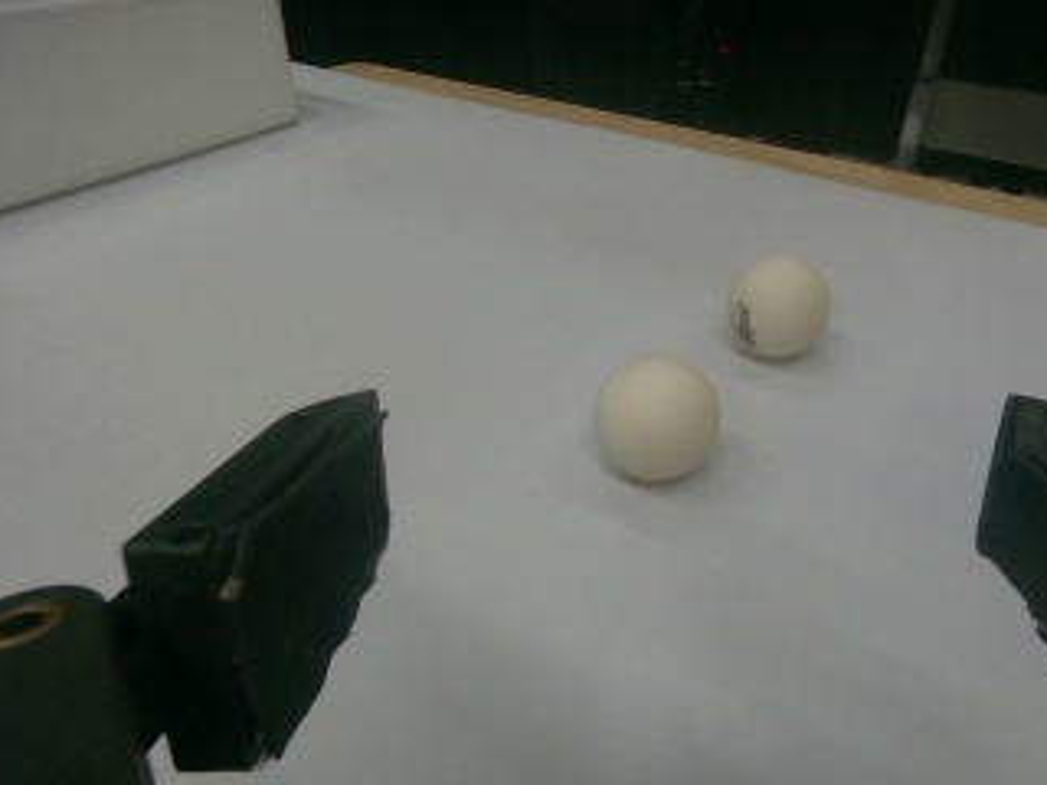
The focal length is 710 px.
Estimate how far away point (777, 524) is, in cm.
23.0
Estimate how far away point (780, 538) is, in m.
0.226
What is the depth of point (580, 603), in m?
0.203
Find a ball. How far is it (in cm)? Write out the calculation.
Location: (656, 400)
Endpoints: (657, 354), (657, 479)
Apparent size = 479 - 354 = 125 px
True size ≈ 3.9 cm
Depth = focal length × true size / apparent size = 710 × 3.9 / 125 = 22.2 cm
